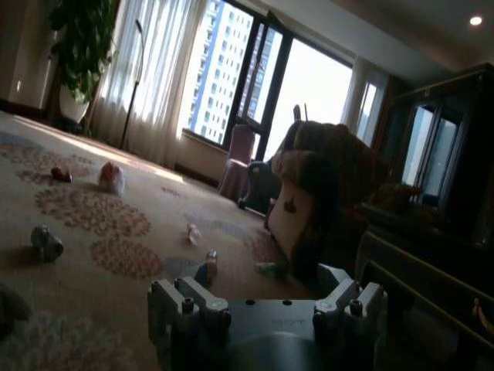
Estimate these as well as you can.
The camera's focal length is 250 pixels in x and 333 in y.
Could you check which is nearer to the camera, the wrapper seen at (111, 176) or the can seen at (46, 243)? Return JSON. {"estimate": "can"}
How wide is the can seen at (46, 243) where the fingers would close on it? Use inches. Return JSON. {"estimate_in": 3.2}
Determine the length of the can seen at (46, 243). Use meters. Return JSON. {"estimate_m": 0.122}
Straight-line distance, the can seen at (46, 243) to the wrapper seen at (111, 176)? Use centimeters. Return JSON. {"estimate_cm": 93.9}
